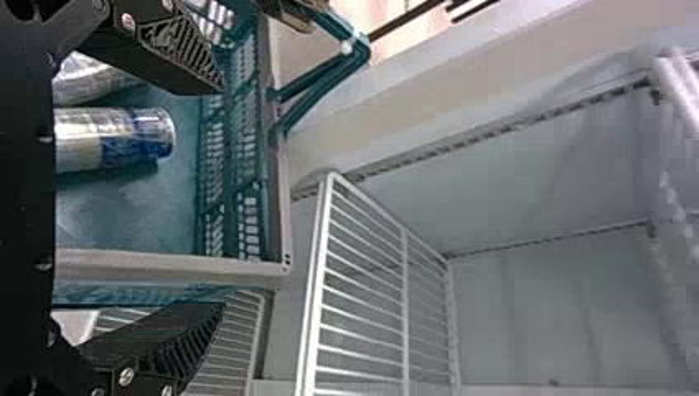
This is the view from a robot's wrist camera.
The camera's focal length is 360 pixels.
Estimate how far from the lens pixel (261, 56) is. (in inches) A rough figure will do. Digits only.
13

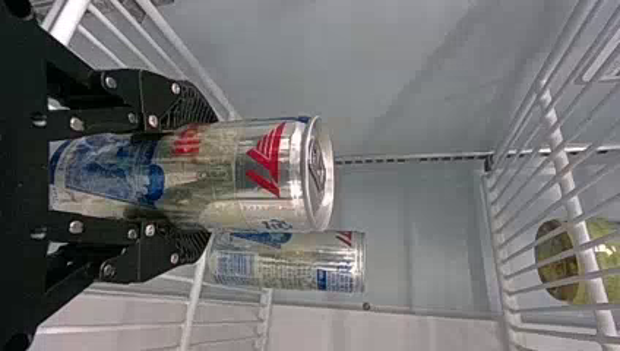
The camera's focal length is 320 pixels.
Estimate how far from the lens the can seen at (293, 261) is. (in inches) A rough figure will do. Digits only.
10

